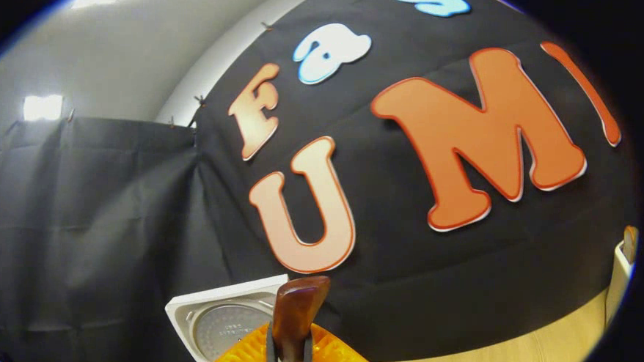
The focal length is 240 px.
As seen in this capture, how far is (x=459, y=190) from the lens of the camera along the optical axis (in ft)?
0.928

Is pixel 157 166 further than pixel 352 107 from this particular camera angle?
Yes

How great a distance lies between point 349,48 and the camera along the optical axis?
0.392 meters

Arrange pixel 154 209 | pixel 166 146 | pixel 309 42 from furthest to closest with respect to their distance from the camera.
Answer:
pixel 166 146 > pixel 154 209 > pixel 309 42

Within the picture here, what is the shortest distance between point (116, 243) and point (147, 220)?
125 millimetres

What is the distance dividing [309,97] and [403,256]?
1.141 feet

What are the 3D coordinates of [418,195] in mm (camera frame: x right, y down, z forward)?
(138, 18, 317)

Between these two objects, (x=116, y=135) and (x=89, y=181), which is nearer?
(x=89, y=181)

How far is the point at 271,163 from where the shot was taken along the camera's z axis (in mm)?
440

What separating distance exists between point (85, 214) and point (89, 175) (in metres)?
0.136

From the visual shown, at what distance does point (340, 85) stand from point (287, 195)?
247 mm

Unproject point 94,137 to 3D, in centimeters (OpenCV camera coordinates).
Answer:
(-67.6, -20.3, 45.8)

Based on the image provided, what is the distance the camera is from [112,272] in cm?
38.8

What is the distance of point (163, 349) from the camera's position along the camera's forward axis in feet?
1.251

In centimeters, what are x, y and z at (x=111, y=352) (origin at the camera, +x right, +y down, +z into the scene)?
(-54.1, 48.4, 25.1)

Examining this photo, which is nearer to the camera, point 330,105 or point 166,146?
point 330,105

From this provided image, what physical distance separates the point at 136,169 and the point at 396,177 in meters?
0.723

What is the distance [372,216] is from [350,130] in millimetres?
154

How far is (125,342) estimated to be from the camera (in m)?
0.306

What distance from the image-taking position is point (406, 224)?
1.058ft

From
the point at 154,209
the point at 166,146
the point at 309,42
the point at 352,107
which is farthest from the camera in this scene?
the point at 166,146

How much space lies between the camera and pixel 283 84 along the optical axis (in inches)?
18.08

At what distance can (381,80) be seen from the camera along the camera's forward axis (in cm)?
35.3
